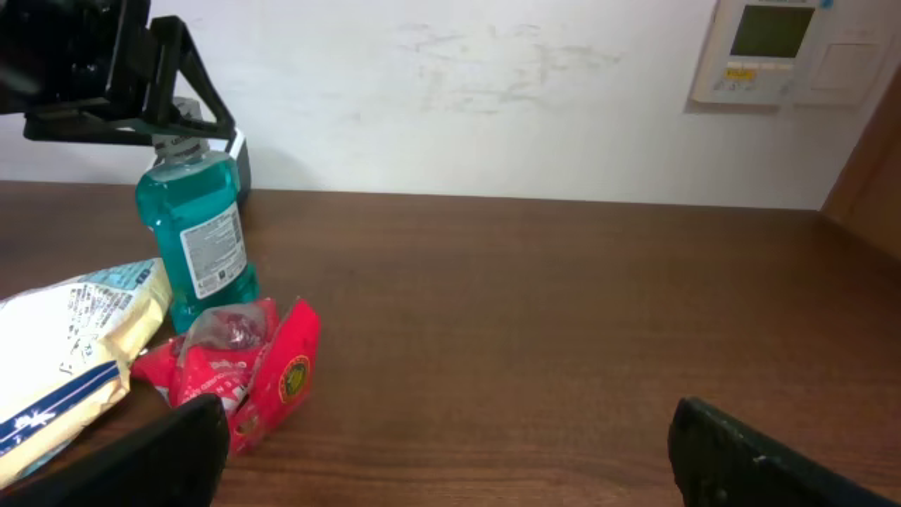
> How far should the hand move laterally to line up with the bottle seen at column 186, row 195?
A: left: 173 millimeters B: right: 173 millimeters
A
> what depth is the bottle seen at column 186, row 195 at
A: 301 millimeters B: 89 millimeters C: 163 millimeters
A
